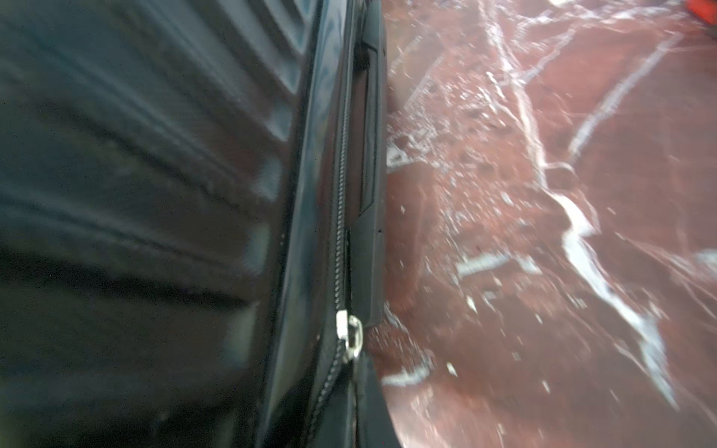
**nearer the camera? the spot at pixel x=534, y=39 or the spot at pixel x=541, y=146**
The spot at pixel x=541, y=146

**What is the depth value of the spot at pixel x=648, y=78? No need to be exact.**
0.18 m

**what depth is the spot at pixel x=596, y=296 at
No need to be exact.**
0.15 m

